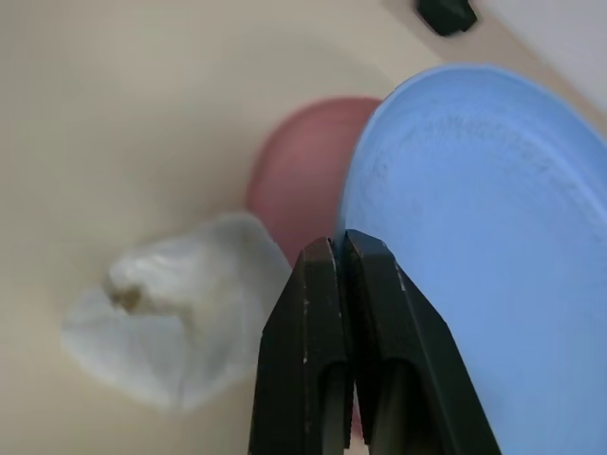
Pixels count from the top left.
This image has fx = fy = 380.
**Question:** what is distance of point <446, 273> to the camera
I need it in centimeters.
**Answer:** Approx. 14.0 cm

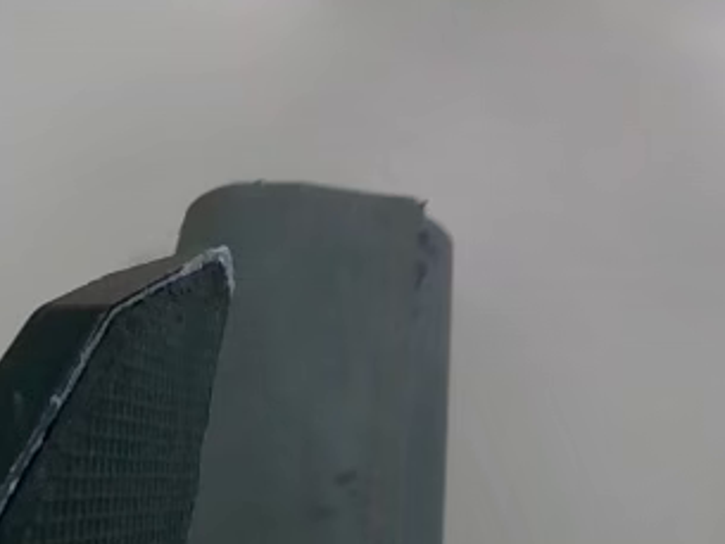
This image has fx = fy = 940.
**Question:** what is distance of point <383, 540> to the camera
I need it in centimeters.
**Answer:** Approx. 16.6 cm

